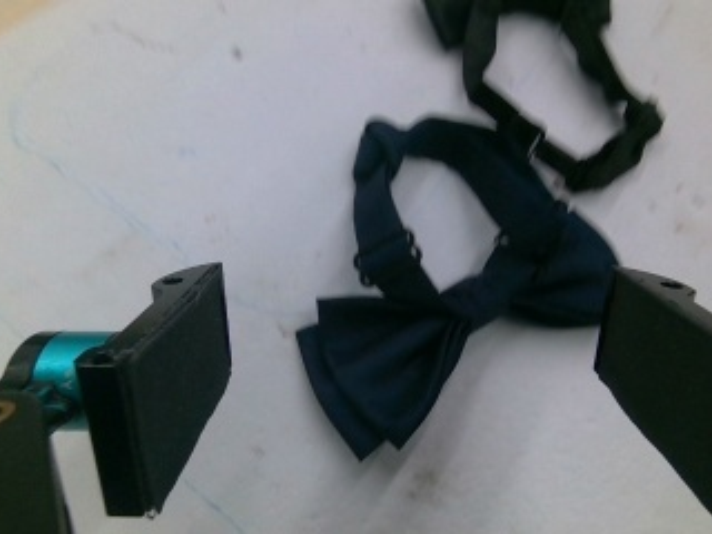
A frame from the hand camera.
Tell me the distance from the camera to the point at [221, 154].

20.2 centimetres.

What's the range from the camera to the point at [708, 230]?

19.1 centimetres.

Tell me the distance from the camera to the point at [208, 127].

20.8 centimetres.

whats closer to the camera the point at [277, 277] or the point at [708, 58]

The point at [277, 277].

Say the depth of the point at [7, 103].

21.1 centimetres.

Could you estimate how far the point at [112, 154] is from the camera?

20.1 centimetres.

